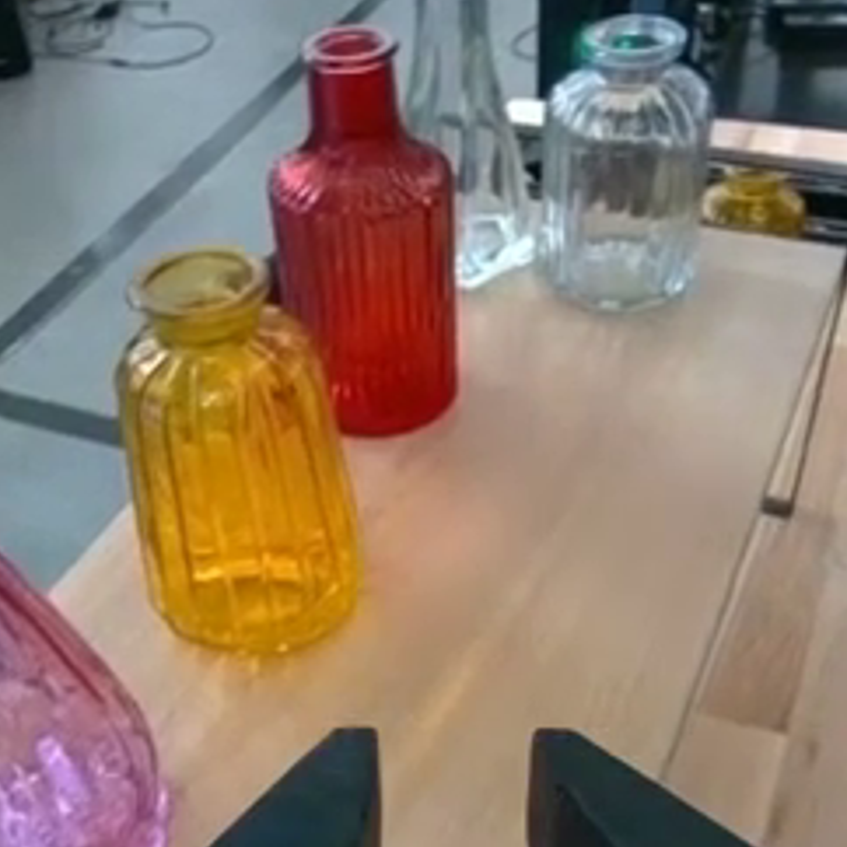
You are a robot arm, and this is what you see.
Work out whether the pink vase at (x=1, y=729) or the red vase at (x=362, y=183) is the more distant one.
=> The red vase.
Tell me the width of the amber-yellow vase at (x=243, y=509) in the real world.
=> Approx. 0.057 m.
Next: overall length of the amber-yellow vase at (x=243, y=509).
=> Approx. 0.113 m.
